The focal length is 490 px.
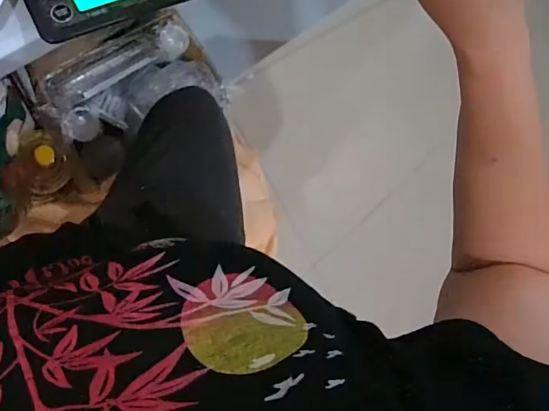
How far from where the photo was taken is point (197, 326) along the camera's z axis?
23.1cm

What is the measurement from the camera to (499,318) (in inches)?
10.85

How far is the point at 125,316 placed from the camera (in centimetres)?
23.3

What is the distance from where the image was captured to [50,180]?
2.586 ft

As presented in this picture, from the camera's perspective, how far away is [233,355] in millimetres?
220

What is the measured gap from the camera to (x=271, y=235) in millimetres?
1209
